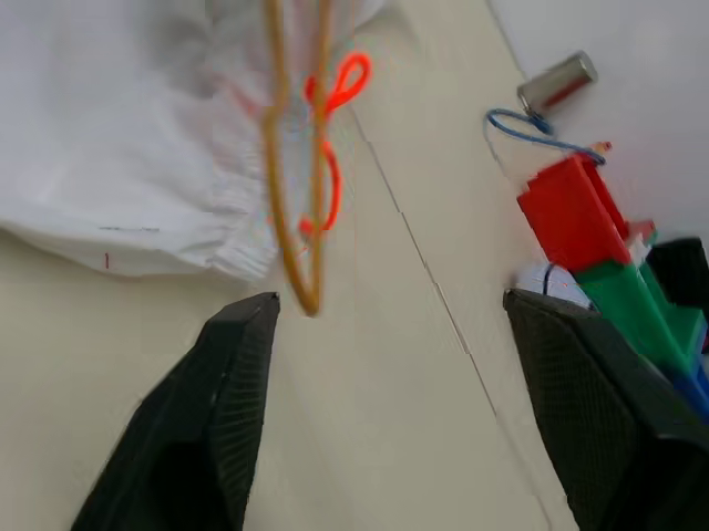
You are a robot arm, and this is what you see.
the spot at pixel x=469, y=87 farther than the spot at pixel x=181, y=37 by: 9.3 inches
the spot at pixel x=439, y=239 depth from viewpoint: 14.2 inches
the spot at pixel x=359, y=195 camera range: 12.1 inches
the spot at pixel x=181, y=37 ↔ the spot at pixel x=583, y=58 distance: 19.2 inches
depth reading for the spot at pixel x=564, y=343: 2.9 inches
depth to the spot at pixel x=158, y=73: 9.5 inches
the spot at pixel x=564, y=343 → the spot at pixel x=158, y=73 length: 9.9 inches
